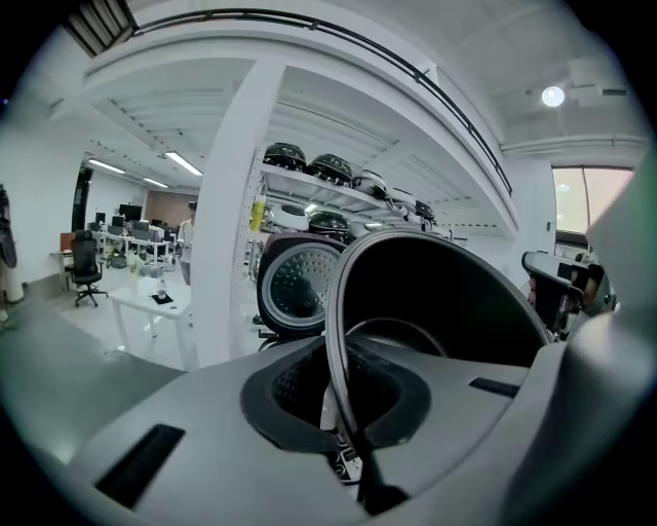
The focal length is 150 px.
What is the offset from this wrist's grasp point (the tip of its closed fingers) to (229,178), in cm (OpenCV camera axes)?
(-53.5, -51.0, 58.4)

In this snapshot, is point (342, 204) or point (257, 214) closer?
point (257, 214)

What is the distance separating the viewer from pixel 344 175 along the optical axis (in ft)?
3.123

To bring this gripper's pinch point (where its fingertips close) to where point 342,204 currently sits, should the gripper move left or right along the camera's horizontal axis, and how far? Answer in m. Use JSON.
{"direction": "right", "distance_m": 0.139}

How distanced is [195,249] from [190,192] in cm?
656.0

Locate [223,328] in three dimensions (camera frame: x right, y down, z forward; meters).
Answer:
(-0.680, 0.426, 0.861)

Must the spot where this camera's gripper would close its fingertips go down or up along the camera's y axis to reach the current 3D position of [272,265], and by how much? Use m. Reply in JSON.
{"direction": "up", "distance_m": 0.048}

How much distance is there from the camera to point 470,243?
3801 mm

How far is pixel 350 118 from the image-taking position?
137.7 cm

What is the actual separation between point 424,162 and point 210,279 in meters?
2.803

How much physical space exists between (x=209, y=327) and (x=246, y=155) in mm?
1063

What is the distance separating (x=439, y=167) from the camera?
1.735 m

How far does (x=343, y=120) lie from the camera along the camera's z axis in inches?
56.28

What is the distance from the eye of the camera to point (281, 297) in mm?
372

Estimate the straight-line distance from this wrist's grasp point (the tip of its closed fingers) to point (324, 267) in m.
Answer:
0.285

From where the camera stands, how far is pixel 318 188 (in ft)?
3.500

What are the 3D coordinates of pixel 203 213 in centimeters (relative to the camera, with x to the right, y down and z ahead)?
(-66.5, -26.9, 68.5)

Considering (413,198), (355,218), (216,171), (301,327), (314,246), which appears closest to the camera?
(314,246)

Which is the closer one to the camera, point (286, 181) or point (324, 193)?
point (286, 181)

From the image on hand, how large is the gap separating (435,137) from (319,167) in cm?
124.5

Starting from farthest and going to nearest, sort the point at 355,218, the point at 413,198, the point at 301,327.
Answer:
the point at 355,218, the point at 413,198, the point at 301,327

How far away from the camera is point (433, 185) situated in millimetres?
2353

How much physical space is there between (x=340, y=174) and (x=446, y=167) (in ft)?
5.131

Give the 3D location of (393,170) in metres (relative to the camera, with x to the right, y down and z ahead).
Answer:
(1.126, -1.589, 2.305)

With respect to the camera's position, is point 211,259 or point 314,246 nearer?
point 314,246

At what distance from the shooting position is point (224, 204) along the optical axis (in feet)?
2.355

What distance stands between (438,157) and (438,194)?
5.577 feet
